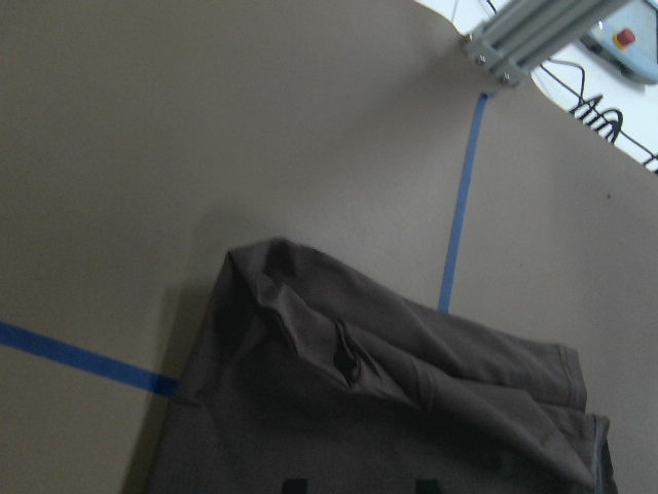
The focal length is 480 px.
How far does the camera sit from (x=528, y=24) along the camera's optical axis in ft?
1.37

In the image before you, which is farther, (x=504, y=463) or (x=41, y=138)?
(x=504, y=463)

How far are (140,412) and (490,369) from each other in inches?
9.91

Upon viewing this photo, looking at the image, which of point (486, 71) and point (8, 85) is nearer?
point (8, 85)

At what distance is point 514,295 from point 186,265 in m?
0.27

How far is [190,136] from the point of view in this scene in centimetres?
31.4

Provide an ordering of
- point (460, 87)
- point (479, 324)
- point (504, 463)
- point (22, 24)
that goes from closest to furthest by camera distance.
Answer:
point (22, 24), point (504, 463), point (479, 324), point (460, 87)

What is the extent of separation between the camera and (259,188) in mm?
325

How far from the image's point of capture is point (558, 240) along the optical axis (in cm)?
45.3

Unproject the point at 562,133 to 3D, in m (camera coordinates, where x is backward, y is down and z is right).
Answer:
(-0.508, -0.124, 0.248)

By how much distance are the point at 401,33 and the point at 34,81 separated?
302 mm

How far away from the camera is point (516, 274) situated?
41.3 centimetres

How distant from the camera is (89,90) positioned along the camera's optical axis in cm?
29.2

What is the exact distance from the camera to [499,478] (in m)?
0.34

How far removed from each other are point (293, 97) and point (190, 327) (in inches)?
7.40

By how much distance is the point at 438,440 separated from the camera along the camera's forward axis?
328mm

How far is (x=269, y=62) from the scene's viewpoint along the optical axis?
360mm

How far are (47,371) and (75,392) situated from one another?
0.02m

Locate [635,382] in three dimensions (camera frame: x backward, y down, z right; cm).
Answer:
(-44.3, 12.3, 28.5)

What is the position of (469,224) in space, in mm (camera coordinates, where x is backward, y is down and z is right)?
(-405, -21, 118)

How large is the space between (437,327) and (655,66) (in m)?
0.78

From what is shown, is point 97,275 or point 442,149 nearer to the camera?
point 97,275

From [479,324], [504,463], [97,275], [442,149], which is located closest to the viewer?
[97,275]
